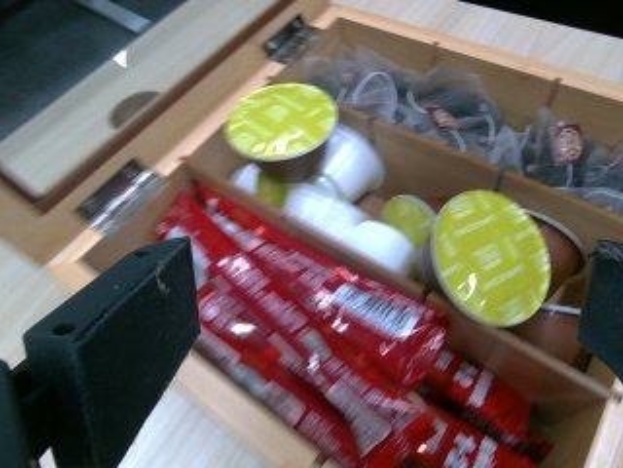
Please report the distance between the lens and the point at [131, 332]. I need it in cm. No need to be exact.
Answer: 7 centimetres
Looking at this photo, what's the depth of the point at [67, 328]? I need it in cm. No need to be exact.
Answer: 6 centimetres
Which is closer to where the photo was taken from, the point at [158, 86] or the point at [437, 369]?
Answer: the point at [437, 369]
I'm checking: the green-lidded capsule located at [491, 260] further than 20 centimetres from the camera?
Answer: nope
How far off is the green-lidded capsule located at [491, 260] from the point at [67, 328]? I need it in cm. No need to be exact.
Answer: 14 centimetres
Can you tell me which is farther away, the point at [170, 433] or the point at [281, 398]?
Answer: the point at [170, 433]
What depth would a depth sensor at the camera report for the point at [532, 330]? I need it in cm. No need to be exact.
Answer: 16 centimetres
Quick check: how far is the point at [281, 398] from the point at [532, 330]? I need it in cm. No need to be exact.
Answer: 10 centimetres
